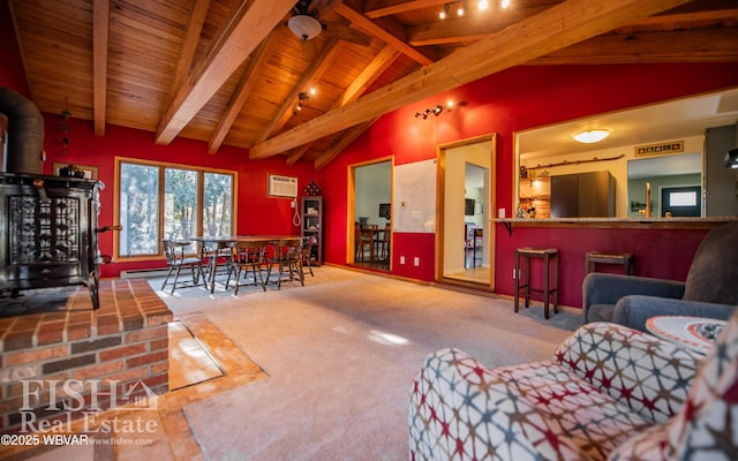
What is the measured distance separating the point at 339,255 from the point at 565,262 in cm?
448

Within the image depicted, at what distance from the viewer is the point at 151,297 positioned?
81.4 inches

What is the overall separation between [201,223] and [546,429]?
6.42 m

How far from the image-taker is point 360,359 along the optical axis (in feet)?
7.16

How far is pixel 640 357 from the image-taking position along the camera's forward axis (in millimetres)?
986

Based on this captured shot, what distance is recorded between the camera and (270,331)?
2.73 m

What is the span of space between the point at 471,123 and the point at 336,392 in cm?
410

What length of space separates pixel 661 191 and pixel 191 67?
422 inches

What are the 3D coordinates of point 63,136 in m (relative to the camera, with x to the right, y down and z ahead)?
(-4.63, -1.43, 4.54)

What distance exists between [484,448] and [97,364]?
1.92m

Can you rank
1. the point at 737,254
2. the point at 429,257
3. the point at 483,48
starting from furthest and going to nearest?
the point at 429,257 > the point at 483,48 > the point at 737,254

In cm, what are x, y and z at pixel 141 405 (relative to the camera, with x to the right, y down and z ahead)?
(-122, 94, 161)

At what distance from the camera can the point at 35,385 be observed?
1429 millimetres

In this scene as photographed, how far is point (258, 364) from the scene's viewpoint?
2.08 meters

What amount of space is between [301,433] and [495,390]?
42.6 inches

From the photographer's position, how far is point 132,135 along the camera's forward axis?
512 cm

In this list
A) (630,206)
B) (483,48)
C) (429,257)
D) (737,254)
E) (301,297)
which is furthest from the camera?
(630,206)

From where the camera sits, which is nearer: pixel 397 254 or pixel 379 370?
pixel 379 370

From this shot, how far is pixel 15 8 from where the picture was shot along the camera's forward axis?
10.5 ft

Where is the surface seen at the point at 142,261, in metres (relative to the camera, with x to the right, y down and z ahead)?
(-3.95, 0.53, 5.22)

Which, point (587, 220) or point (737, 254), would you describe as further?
point (587, 220)

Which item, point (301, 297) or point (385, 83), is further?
point (385, 83)

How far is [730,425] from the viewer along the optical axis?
0.30 m
